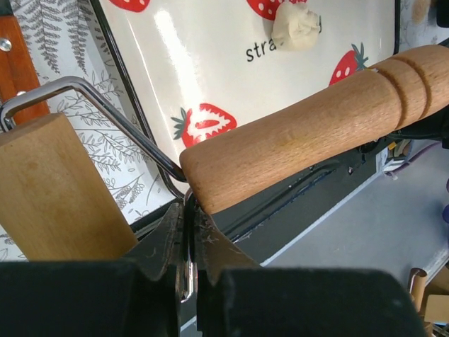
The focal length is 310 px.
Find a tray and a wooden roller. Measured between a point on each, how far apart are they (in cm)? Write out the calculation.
Tray: at (212, 76), depth ≈ 26.5 cm
Wooden roller: at (392, 94), depth ≈ 11.2 cm
Offset across the image ≈ 7.8 cm
Depth offset = 26.5 − 11.2 = 15.3 cm
Distance = √(offset across the image² + depth offset²) = √(7.8² + 15.3²) = 17.2 cm
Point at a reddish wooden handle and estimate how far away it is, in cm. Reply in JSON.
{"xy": [10, 64], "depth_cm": 17.6}
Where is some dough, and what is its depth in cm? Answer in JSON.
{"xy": [296, 27], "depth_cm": 26.6}
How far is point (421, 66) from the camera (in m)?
0.11
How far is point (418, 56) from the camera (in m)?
0.12
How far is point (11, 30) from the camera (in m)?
0.17
